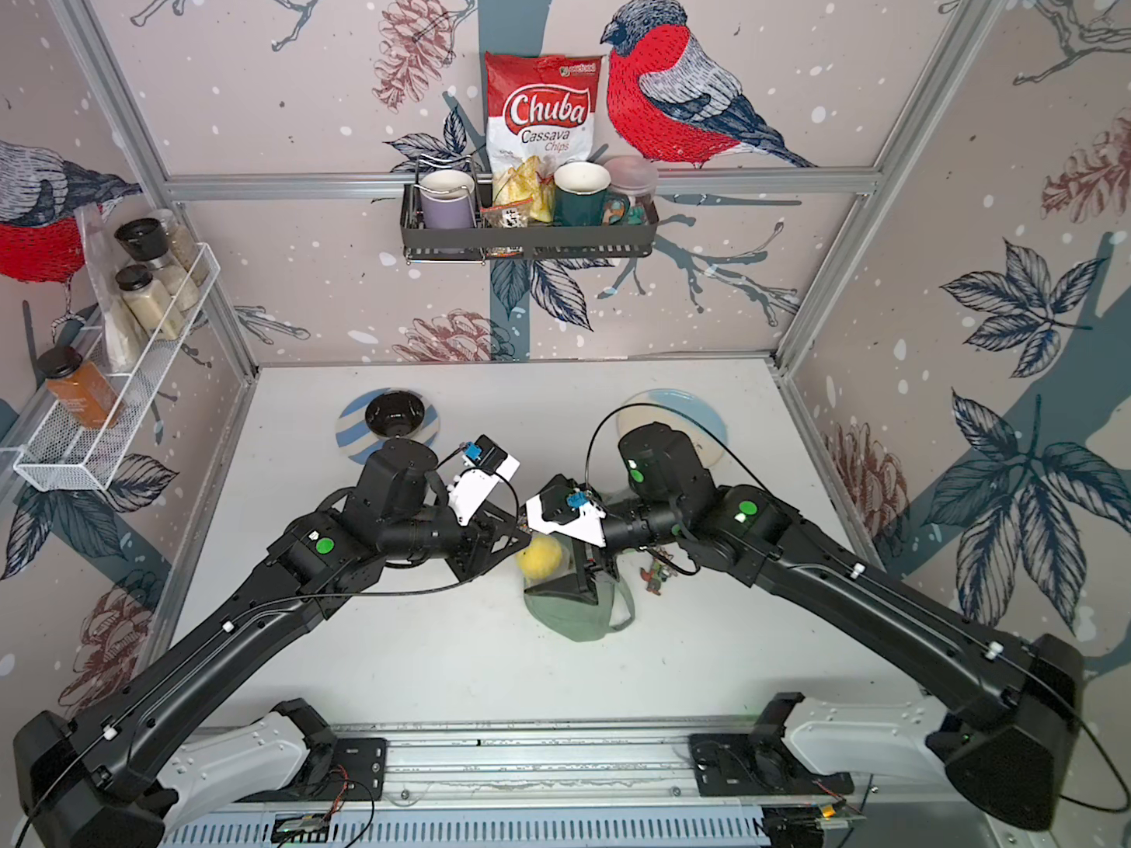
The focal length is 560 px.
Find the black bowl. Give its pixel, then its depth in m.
(388, 408), 1.076 m
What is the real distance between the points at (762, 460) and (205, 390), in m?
1.093
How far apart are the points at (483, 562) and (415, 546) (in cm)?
8.3
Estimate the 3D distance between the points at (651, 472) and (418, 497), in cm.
23.1
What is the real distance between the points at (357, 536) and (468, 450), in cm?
14.0
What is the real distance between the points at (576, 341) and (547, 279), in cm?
16.5
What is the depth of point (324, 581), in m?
0.477
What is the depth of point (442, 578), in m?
0.920
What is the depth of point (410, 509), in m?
0.549
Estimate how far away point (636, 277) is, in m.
1.161
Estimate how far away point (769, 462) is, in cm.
107.0
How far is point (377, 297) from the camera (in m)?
1.153
